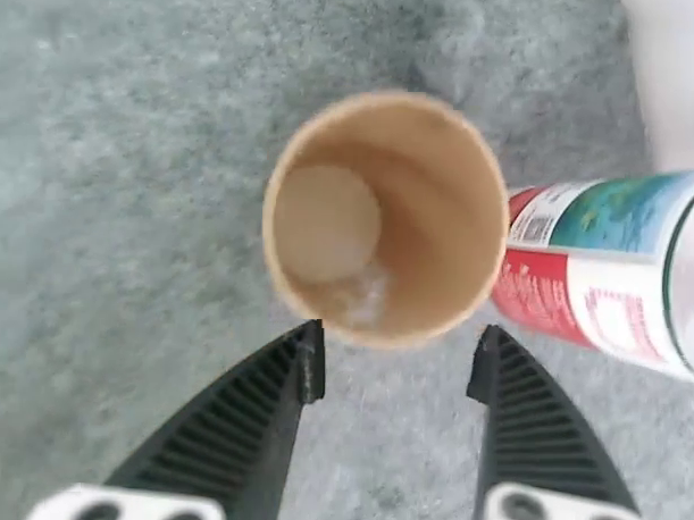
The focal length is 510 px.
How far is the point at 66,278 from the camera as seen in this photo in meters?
0.210

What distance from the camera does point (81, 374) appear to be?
0.699ft

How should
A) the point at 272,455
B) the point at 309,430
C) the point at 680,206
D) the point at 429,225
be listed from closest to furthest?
the point at 272,455
the point at 680,206
the point at 429,225
the point at 309,430

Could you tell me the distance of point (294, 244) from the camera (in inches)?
9.01

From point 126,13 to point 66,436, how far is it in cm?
17.4

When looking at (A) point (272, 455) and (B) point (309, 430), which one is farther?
(B) point (309, 430)

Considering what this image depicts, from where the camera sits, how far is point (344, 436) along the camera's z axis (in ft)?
0.799

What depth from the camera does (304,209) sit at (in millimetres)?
229

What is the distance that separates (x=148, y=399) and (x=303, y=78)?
0.508ft

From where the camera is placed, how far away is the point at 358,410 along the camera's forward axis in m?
0.245

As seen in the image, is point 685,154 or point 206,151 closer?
point 206,151

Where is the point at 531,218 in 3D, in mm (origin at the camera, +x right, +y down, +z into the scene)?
(66, -15, 182)

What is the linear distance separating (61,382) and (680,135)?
307 mm

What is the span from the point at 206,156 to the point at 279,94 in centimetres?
4.3

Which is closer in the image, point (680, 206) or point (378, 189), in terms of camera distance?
point (680, 206)

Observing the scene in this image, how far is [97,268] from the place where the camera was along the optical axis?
8.37 inches

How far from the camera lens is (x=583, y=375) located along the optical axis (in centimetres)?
27.5

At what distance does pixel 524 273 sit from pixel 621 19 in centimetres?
18.3

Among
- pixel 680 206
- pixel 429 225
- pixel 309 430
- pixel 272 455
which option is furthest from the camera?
pixel 309 430

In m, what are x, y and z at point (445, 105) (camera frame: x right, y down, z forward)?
(0.048, -0.076, 0.248)

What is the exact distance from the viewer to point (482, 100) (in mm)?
253

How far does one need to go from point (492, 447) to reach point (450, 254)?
0.351 feet

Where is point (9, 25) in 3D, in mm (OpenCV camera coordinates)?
(-131, -91, 200)
